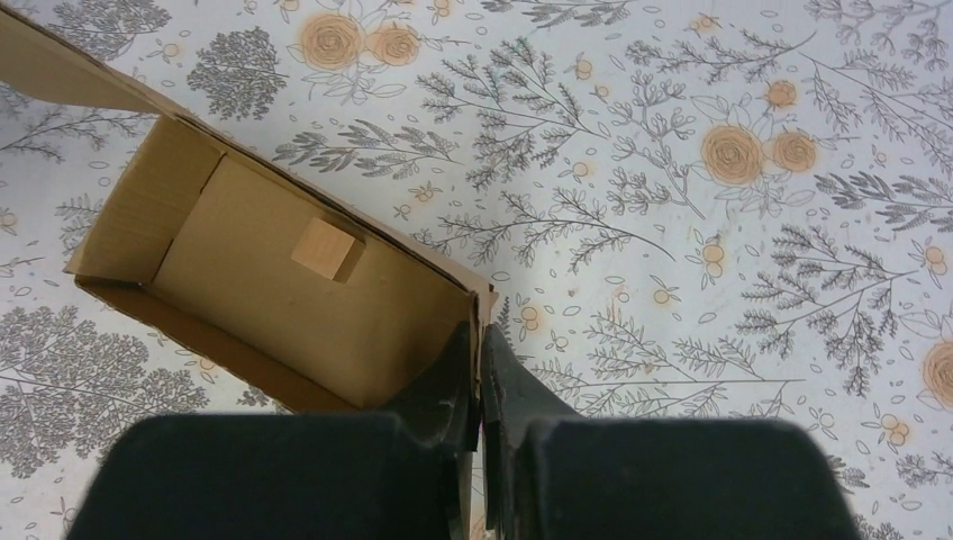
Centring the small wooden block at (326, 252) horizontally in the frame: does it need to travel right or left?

right

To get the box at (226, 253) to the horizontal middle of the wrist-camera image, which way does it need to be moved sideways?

right

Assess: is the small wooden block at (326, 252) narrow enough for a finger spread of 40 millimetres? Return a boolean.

true

